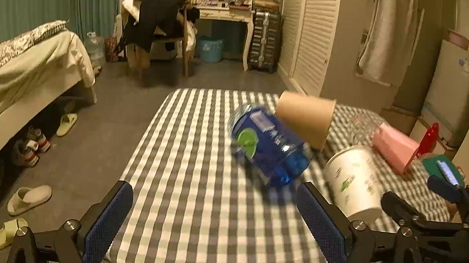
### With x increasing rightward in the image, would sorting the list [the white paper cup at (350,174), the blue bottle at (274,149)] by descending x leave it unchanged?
yes

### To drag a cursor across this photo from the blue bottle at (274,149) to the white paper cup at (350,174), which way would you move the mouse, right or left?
right

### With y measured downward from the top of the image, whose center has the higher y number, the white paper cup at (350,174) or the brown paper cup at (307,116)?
the white paper cup

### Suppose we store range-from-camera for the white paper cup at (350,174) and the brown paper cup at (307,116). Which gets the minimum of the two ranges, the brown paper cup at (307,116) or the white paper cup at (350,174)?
the white paper cup

